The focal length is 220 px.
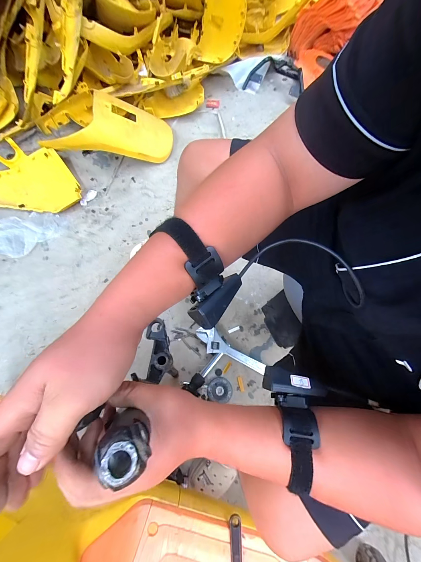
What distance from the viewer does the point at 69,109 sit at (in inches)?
41.10

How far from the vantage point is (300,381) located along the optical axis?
276mm

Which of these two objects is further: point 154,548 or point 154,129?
point 154,129

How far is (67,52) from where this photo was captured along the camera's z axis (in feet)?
3.37

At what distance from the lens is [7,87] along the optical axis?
3.492 feet

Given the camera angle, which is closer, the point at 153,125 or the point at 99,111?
the point at 99,111

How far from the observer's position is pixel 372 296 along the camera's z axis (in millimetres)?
243

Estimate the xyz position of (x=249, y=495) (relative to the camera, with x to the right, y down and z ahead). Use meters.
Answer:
(0.050, 0.275, 0.286)

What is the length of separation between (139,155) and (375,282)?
107.4 centimetres

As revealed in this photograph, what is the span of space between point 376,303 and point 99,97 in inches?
47.71

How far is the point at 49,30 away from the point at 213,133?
2.800 feet

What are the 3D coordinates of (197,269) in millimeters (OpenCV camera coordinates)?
(-12, -11, 211)

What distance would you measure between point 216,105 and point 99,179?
717 mm

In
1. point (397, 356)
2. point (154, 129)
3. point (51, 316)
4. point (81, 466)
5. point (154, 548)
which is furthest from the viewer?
point (154, 129)

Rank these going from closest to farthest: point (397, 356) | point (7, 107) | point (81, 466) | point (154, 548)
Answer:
point (81, 466)
point (397, 356)
point (154, 548)
point (7, 107)

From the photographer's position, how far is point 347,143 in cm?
18.9

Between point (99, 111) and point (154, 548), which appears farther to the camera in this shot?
point (99, 111)

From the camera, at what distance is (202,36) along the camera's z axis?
46.29 inches

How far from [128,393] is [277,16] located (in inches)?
82.84

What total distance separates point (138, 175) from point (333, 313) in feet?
3.37

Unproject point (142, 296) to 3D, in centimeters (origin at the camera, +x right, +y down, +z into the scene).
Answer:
(-5.8, 1.3, 19.0)

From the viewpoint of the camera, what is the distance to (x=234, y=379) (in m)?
0.79

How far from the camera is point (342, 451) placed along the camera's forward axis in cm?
21.9
